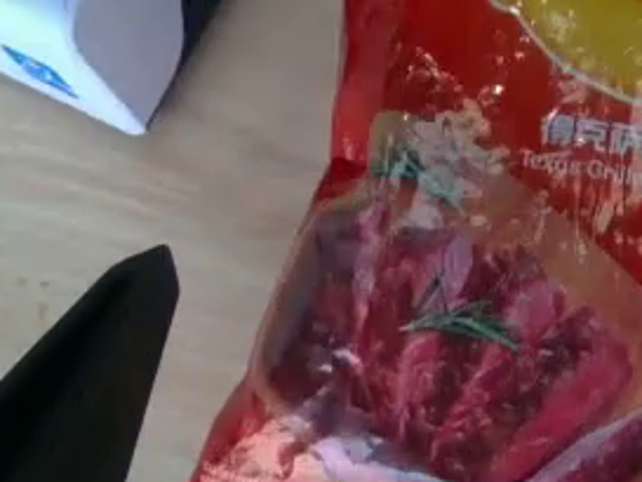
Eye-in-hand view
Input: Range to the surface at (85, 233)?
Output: Around 21.9 cm
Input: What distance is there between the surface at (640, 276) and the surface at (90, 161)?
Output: Around 15.1 cm
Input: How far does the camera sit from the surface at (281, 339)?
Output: Around 15.2 cm
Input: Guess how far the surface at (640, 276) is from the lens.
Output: Around 14.2 cm
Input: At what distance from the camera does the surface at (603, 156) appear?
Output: Around 14.5 cm
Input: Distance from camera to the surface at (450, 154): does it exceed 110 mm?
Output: Yes
